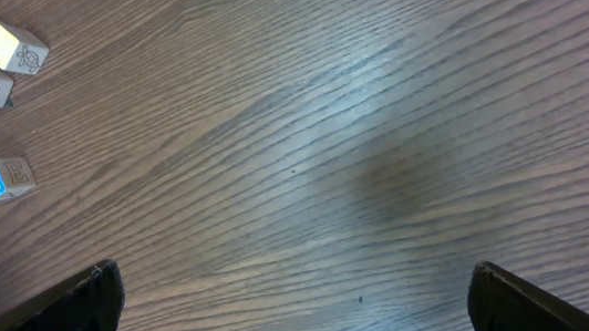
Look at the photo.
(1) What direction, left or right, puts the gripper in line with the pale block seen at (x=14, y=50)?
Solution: Left
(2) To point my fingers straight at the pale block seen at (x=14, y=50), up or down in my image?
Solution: Up
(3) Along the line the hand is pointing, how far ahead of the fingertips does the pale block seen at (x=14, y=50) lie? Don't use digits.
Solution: Twenty-three centimetres
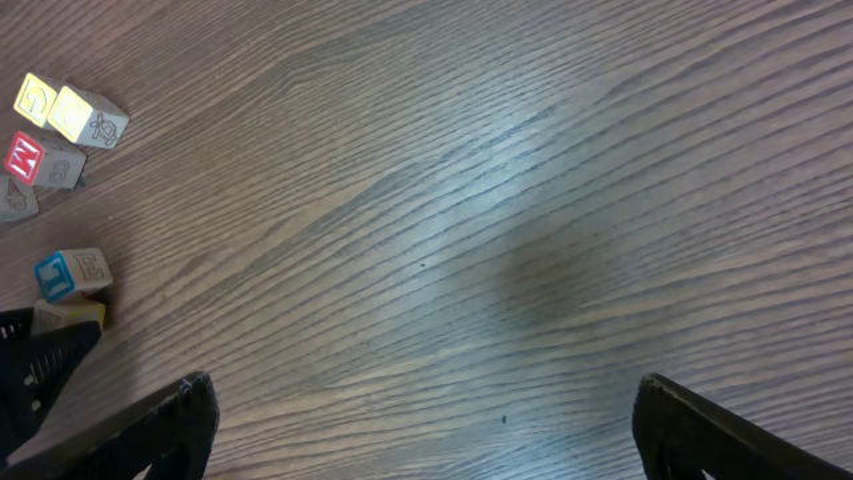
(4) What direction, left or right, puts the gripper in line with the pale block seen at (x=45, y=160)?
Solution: Left
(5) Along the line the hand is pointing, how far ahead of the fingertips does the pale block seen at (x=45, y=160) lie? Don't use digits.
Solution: Twenty-three centimetres
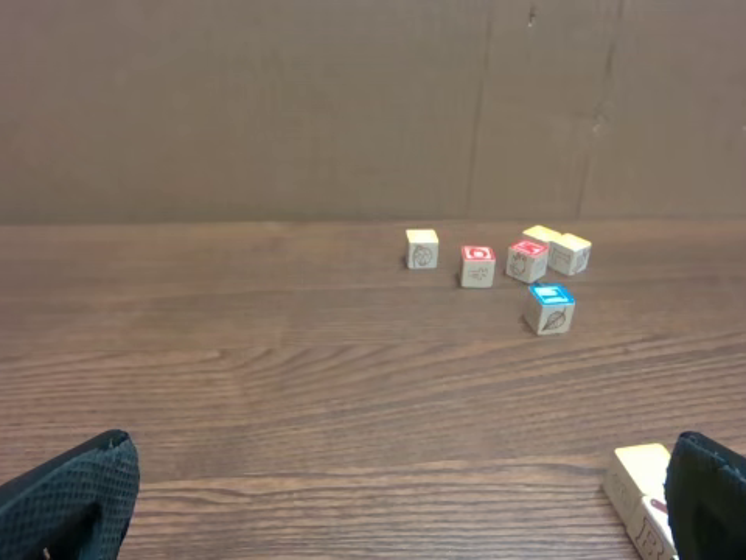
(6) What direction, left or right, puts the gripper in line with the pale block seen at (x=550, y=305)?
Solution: Right
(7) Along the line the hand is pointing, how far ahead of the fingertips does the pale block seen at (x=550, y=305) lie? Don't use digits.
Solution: Twenty-nine centimetres
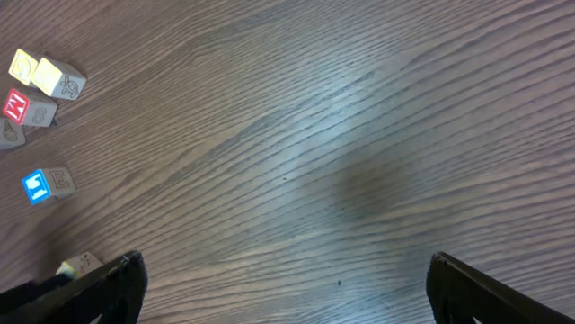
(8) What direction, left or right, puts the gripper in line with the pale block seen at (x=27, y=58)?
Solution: Left
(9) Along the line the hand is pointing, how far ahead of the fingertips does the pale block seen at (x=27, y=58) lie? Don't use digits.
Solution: Twenty-five centimetres
